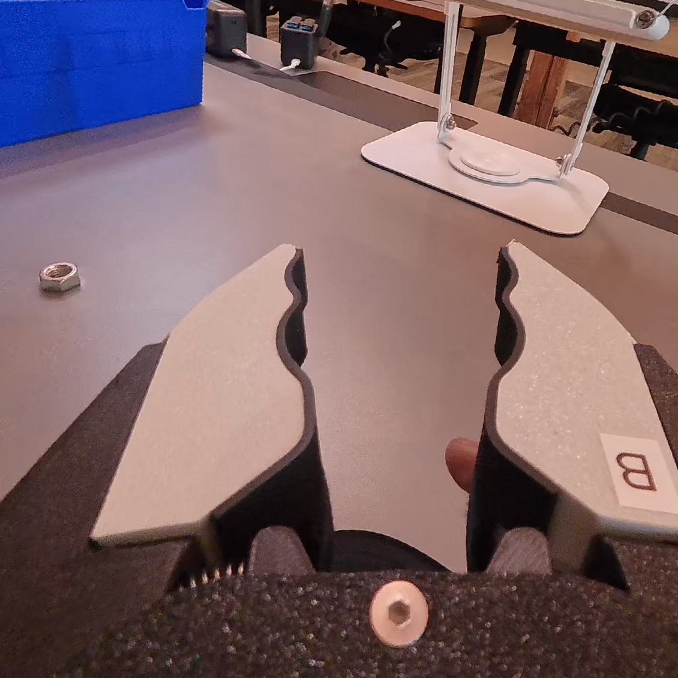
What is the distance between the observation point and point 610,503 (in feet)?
0.207

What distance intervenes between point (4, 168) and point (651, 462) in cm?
44.2

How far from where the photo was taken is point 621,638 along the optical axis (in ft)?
0.160

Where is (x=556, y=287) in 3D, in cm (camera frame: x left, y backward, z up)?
(-4.9, -10.1, 1.2)

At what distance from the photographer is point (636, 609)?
0.166 feet

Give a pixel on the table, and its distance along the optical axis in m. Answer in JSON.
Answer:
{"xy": [393, 203], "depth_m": 0.389}

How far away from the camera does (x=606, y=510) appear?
6.3cm

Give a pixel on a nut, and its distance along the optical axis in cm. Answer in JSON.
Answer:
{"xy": [60, 276], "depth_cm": 28.8}

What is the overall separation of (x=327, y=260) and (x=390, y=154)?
7.79 inches

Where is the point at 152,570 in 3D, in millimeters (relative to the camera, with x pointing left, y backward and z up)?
(21, -65, -26)

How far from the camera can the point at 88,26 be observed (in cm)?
38.2

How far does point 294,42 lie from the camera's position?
2.101 ft

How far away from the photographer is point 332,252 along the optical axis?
32.9 centimetres

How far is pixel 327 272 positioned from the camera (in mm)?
312

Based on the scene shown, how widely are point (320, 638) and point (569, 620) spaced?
0.025 metres
